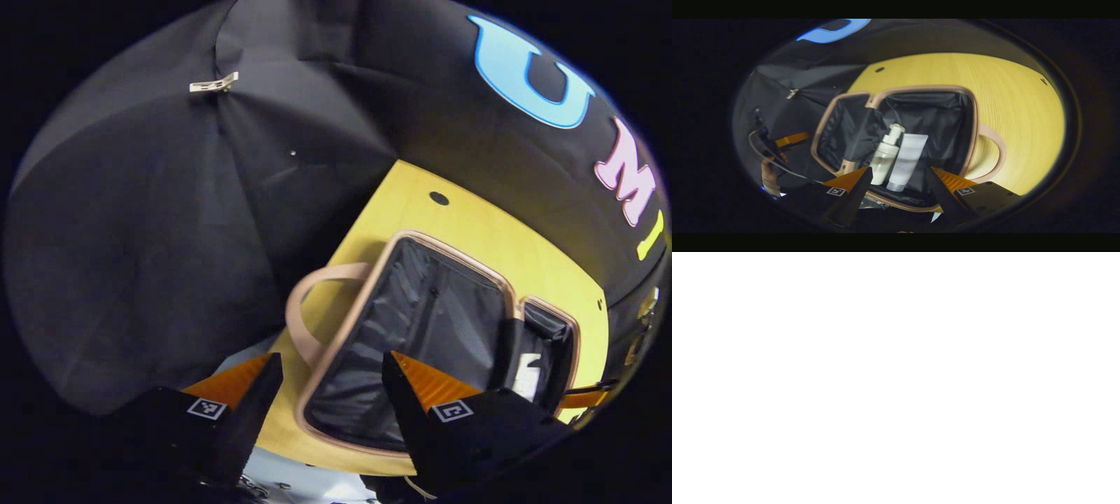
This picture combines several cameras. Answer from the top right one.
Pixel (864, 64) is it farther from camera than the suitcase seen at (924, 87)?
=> yes
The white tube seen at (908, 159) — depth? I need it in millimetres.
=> It's roughly 223 mm from the lens.
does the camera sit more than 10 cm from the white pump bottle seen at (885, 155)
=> yes
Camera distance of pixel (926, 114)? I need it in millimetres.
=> It's roughly 247 mm from the lens.
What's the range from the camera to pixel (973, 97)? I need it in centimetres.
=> I'd say 14.5 cm.
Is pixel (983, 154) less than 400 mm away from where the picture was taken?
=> yes
